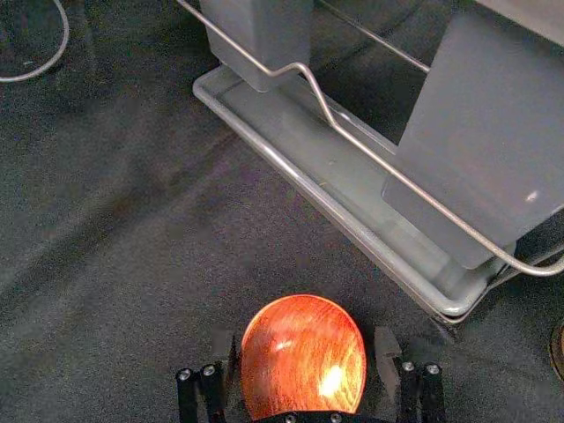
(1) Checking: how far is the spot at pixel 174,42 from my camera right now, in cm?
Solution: 30.7 cm.
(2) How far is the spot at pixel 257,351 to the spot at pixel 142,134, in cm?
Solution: 17.9 cm.
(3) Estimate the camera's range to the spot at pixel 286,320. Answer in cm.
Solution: 17.1 cm.
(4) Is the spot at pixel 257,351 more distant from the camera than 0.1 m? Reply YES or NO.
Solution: YES.
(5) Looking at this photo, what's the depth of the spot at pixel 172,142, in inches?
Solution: 9.9 in.
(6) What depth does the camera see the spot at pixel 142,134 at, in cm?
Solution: 25.7 cm.
